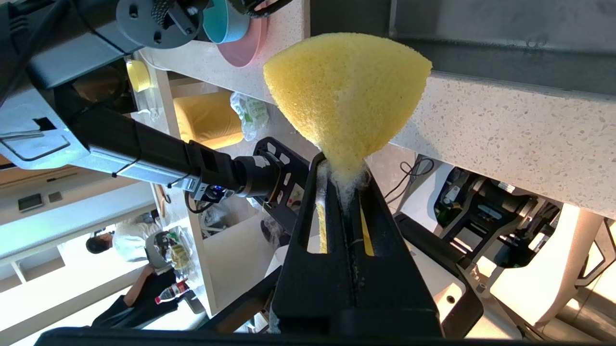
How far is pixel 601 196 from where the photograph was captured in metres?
0.274

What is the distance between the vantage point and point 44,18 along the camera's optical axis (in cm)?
25.5

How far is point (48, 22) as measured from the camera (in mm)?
254

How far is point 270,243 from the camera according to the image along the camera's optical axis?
86.34 inches

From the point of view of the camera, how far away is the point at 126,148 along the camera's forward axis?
38.8 centimetres

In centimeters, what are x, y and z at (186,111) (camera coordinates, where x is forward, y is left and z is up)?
(213.3, 84.6, 43.2)

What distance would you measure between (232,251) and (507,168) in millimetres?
2011

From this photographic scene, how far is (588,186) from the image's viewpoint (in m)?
0.279

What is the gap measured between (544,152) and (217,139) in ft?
7.333

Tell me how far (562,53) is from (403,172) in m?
0.826

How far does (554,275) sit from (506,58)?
31.10 inches

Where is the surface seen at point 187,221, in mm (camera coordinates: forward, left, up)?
(1454, 570, -222)

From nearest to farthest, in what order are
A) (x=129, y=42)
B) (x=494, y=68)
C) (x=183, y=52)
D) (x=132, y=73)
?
(x=129, y=42) → (x=494, y=68) → (x=183, y=52) → (x=132, y=73)

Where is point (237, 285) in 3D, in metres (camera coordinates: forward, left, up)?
(1.960, 0.452, -0.704)

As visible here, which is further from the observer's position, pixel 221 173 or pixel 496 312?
pixel 221 173

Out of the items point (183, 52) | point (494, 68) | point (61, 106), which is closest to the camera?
point (61, 106)

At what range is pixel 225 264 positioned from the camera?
204.0 centimetres

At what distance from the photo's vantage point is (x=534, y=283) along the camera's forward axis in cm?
94.4

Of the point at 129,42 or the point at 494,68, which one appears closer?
the point at 129,42

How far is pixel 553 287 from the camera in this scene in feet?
2.966

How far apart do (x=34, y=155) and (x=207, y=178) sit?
0.763 ft

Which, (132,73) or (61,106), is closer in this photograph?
(61,106)

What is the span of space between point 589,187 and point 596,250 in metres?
0.782
